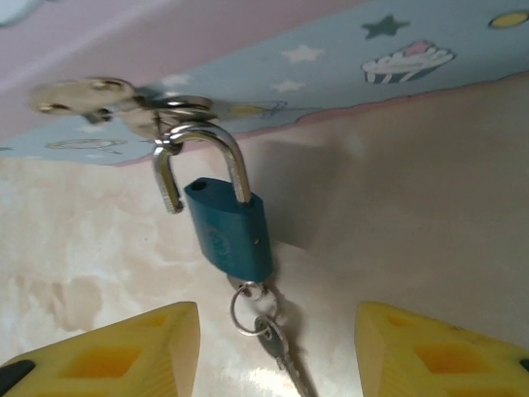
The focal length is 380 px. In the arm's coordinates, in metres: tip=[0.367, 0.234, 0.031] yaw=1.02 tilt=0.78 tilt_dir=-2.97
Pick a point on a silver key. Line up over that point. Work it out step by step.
Silver key: at (273, 342)
Spot straight below the gripper: (315, 305)
Error right in the picture ≈ -0.013 m
Error up in the picture ≈ -0.011 m
Picture right, in the arm's axes = (cos(yaw), sin(yaw)) = (cos(1.02), sin(1.02)) = (0.523, 0.852)
Picture up, in the arm's axes = (-sin(yaw), cos(yaw)) = (-0.852, 0.523)
Move = error right × picture right + error up × picture up = -0.013 × (0.523, 0.852) + (-0.011) × (-0.852, 0.523) = (0.003, -0.017) m
Goal = tip + move = (0.367, 0.234) + (0.003, -0.017) = (0.370, 0.217) m
Length of the move = √(0.003² + (-0.017)²) = 0.017 m
Lined up to begin with (within 0.02 m)? 0.017 < 0.02, so yes
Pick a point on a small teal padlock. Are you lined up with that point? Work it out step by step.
Small teal padlock: at (227, 211)
Spot straight below the gripper: (315, 305)
Error right in the picture ≈ -0.010 m
Error up in the picture ≈ 0.027 m
Picture right, in the arm's axes = (cos(yaw), sin(yaw)) = (cos(1.02), sin(1.02)) = (0.523, 0.852)
Picture up, in the arm's axes = (-sin(yaw), cos(yaw)) = (-0.852, 0.523)
Move = error right × picture right + error up × picture up = -0.010 × (0.523, 0.852) + 0.027 × (-0.852, 0.523) = (-0.028, 0.006) m
Goal = tip + move = (0.367, 0.234) + (-0.028, 0.006) = (0.339, 0.240) m
Length of the move = √((-0.028)² + 0.006²) = 0.029 m
Lined up (within 0.02 m)? 0.029 ≥ 0.02, so no
